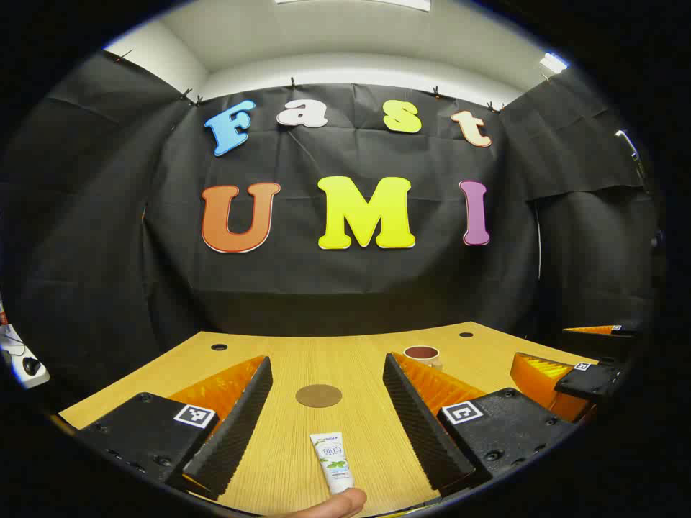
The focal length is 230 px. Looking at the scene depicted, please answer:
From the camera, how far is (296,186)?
0.732m

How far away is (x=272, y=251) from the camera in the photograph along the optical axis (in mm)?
706

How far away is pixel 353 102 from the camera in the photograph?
771mm

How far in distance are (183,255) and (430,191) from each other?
89.8 centimetres

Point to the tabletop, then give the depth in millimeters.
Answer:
[360, 345], 641 millimeters

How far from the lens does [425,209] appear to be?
2.544 ft

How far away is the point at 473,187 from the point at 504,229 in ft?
0.773

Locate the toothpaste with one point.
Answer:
(332, 462)

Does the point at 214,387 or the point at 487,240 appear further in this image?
the point at 487,240

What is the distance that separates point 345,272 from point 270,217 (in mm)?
317

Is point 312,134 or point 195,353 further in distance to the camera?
point 312,134

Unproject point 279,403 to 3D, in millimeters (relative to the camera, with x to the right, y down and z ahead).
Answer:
(-114, 298, 328)

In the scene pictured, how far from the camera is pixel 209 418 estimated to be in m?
0.056

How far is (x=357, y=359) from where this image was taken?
0.546 meters

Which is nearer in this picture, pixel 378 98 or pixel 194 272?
pixel 194 272

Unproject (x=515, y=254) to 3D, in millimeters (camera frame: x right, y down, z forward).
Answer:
(742, -27, 801)

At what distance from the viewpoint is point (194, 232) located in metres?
0.651

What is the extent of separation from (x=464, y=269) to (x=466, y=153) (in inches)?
21.37

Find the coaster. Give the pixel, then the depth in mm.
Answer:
(318, 395), 368 mm

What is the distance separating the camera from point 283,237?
715 mm
